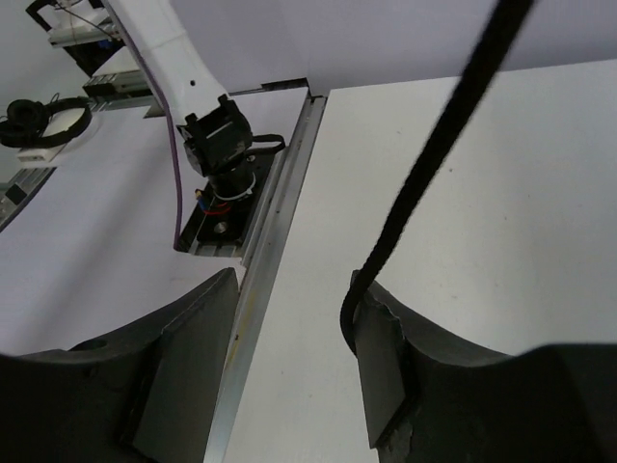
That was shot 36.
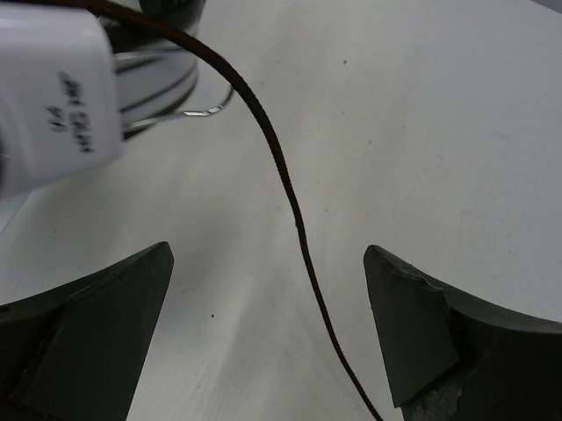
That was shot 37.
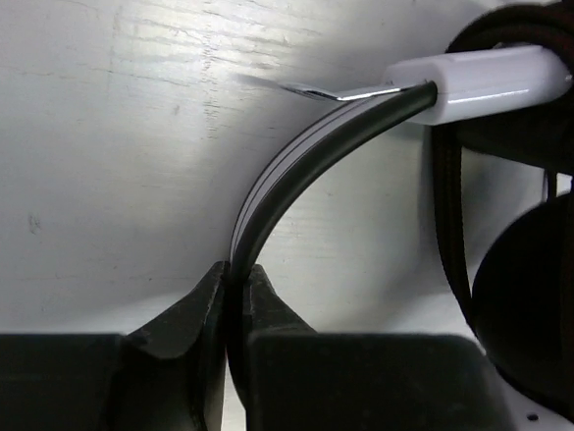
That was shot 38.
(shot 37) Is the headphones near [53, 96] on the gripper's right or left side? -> I'm going with left.
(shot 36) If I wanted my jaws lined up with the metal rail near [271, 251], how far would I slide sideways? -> I'd say 4.4 centimeters to the left.
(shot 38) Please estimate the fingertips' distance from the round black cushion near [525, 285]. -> 12.3 centimeters in a straight line.
